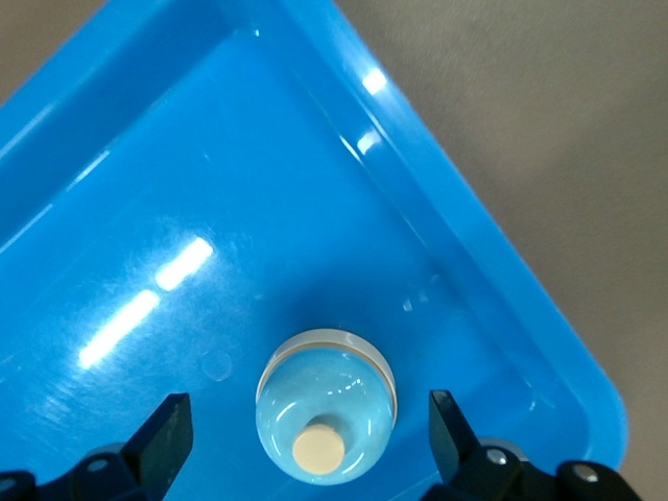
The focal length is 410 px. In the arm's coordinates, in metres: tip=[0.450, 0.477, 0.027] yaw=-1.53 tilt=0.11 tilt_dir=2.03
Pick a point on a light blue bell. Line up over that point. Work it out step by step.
Light blue bell: at (325, 404)
Where the gripper would land: (309, 399)
Offset right in the picture ≈ 0.007 m
Offset up in the picture ≈ 0.002 m
Picture right, in the arm's axes = (cos(yaw), sin(yaw)) = (cos(-1.53), sin(-1.53)) = (0.041, -0.999)
Picture up, in the arm's axes = (-sin(yaw), cos(yaw)) = (0.999, 0.041)
Move = offset right * picture right + offset up * picture up = 0.007 * (0.041, -0.999) + 0.002 * (0.999, 0.041) = (0.002, -0.007) m
Target = tip + move = (0.450, 0.477) + (0.002, -0.007) = (0.452, 0.470) m
Length of the move = sqrt(0.002^2 + (-0.007)^2) = 0.007 m
Lined up already (within 0.02 m)? 0.007 < 0.02, so yes
